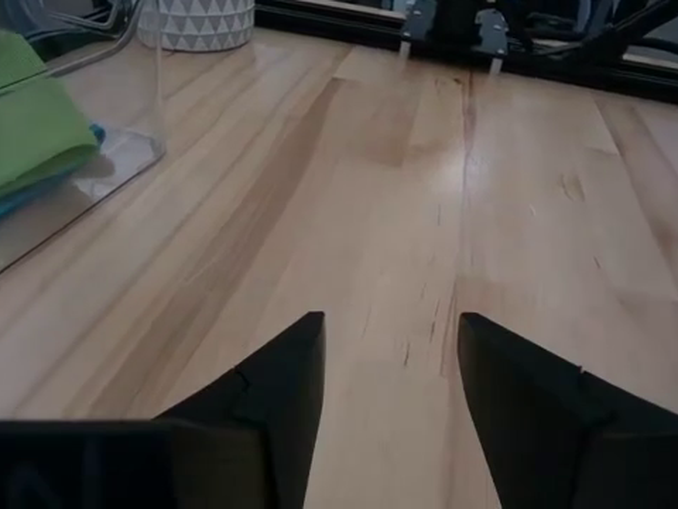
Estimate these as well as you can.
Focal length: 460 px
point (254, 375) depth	7.2 centimeters.
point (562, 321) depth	23.6 centimeters.
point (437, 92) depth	46.2 centimeters.
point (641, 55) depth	56.3 centimeters.
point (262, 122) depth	37.6 centimeters.
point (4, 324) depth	20.6 centimeters.
